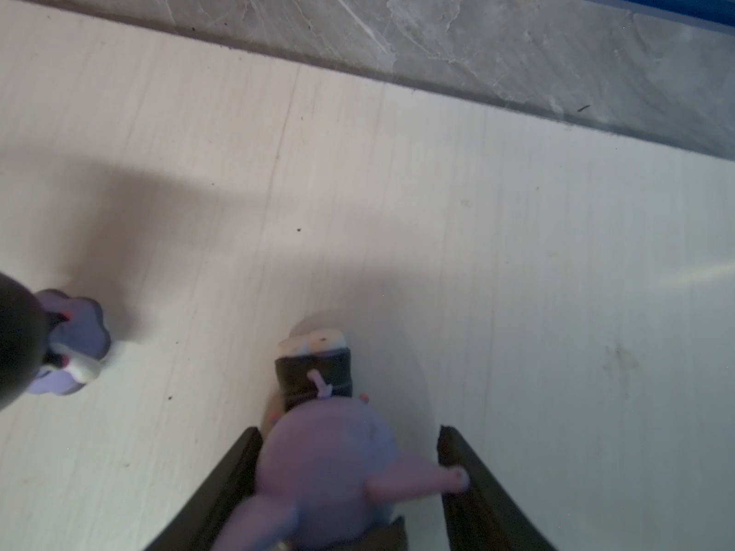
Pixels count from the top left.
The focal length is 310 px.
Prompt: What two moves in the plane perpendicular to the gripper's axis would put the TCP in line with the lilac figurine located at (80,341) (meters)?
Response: You'd move 0.076 meters to the left and 0.032 meters up.

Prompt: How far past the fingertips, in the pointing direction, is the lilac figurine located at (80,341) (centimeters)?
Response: 0.5 centimeters in the pointing direction.

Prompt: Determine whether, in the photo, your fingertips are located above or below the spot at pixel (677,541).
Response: The fingertips appear above the spot at pixel (677,541) in the photo.

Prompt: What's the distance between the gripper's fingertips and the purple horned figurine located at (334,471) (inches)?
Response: 1.2 inches in a straight line.

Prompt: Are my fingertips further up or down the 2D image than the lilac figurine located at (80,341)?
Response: In the 2D image, the fingertips appear further down.

